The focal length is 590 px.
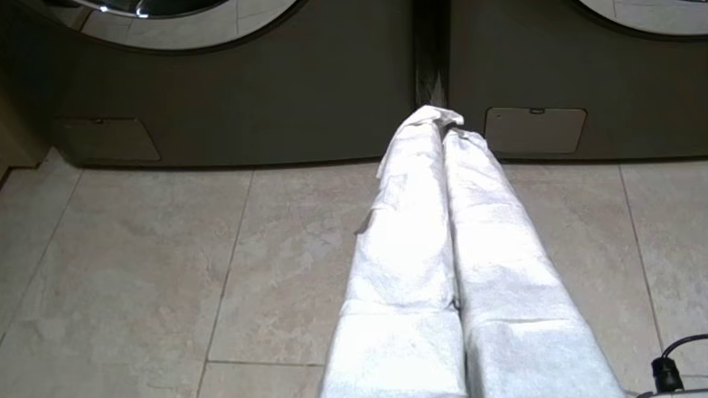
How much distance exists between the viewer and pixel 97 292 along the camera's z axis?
1048mm

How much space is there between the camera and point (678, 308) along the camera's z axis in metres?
0.889

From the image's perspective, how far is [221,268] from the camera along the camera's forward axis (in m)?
1.045

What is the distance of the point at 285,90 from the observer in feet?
3.199

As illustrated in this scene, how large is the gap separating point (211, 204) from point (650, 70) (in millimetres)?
798

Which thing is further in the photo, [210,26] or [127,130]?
[127,130]

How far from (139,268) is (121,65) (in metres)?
0.356

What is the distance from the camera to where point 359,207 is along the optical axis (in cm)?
107.5

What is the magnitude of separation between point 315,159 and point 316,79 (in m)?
0.213

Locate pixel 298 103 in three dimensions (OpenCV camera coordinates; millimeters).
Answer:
(-95, -164, 1004)

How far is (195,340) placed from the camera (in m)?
0.969

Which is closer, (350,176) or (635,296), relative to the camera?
(635,296)

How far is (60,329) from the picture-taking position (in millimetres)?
1013

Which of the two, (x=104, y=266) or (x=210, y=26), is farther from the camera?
(x=104, y=266)

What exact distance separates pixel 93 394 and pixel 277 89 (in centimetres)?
55.4

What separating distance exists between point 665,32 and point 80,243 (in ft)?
3.454

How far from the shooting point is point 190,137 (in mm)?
1086

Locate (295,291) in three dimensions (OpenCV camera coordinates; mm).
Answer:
(-99, 152, 998)

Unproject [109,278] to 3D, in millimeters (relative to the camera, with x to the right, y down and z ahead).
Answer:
(-429, 137, 1063)

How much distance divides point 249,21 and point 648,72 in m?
0.615

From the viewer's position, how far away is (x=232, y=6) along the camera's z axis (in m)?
0.824
